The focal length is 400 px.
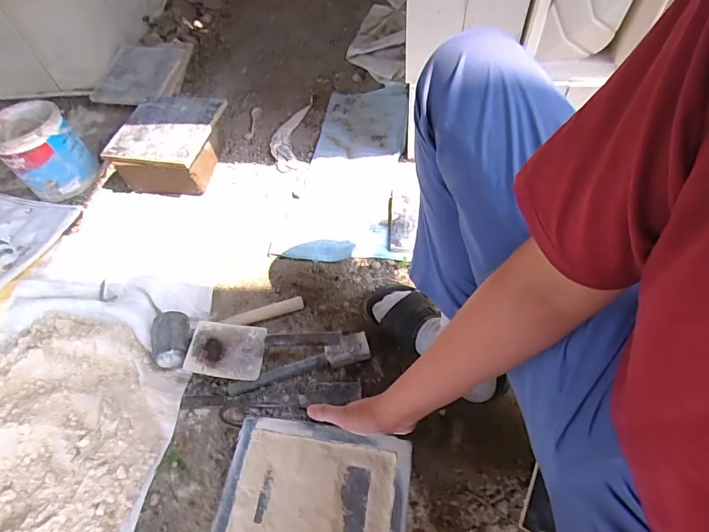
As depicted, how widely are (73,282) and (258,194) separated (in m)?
0.464

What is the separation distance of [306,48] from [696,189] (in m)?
1.335

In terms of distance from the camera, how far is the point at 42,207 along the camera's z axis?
1.006 metres

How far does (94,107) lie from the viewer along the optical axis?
1.269 m

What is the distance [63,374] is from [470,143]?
0.827 meters

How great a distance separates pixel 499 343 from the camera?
394 millimetres

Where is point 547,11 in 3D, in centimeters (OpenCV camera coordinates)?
(34.3, -45.4, 70.8)

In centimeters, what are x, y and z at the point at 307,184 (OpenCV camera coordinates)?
(-12.0, -20.8, 100.4)

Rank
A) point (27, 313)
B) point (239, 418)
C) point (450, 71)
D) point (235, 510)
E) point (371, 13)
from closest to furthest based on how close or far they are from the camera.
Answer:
1. point (450, 71)
2. point (235, 510)
3. point (239, 418)
4. point (27, 313)
5. point (371, 13)

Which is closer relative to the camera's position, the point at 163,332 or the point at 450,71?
the point at 450,71

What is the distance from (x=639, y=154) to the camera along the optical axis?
0.718ft

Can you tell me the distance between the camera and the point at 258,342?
0.751 metres

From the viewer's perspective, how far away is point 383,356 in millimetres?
748

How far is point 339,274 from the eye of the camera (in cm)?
85.8

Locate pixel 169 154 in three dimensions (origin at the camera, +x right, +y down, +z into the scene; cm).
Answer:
(-43.5, -26.3, 92.3)

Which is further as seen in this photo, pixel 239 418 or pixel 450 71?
pixel 239 418

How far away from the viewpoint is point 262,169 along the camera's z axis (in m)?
1.043

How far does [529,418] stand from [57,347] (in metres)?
0.833

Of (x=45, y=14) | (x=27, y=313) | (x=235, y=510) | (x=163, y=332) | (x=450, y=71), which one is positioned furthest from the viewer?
(x=45, y=14)

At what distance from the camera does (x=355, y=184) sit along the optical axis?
0.977m

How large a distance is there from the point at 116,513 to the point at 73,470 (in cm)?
10.7

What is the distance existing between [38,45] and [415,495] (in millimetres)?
1551

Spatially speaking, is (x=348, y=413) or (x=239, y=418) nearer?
(x=348, y=413)
